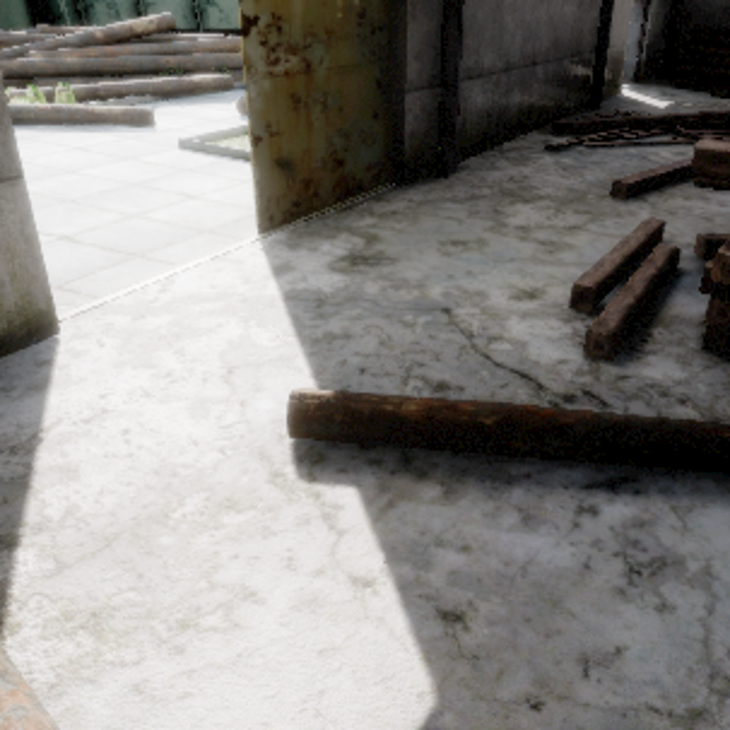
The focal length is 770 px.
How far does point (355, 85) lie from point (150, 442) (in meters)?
6.06

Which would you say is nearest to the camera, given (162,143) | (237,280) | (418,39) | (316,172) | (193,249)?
(237,280)

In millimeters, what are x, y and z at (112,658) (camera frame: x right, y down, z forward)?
(-1051, 1280, 3498)

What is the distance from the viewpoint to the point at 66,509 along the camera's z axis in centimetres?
447

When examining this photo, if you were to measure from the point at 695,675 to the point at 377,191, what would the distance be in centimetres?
825

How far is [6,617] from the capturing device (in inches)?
148

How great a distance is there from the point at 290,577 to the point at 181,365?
2515 millimetres

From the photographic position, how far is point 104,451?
4971 mm

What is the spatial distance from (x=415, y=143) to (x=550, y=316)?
15.8 ft

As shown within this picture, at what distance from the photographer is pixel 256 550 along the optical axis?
13.4 feet

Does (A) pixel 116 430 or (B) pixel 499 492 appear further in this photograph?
(A) pixel 116 430

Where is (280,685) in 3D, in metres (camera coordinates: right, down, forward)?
(-0.33, 1.37, 3.30)

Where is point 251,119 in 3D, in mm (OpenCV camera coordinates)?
(-1031, -2409, 8170)

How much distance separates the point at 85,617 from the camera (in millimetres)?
3728

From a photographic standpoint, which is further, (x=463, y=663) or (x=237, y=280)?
(x=237, y=280)

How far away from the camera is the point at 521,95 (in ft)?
45.2

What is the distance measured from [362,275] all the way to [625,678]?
5123 millimetres

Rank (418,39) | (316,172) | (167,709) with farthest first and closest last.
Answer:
(418,39), (316,172), (167,709)

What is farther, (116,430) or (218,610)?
(116,430)

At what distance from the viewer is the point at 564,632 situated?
3.46m

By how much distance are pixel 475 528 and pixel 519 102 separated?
11289mm

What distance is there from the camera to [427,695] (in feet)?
10.5

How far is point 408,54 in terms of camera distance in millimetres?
10070
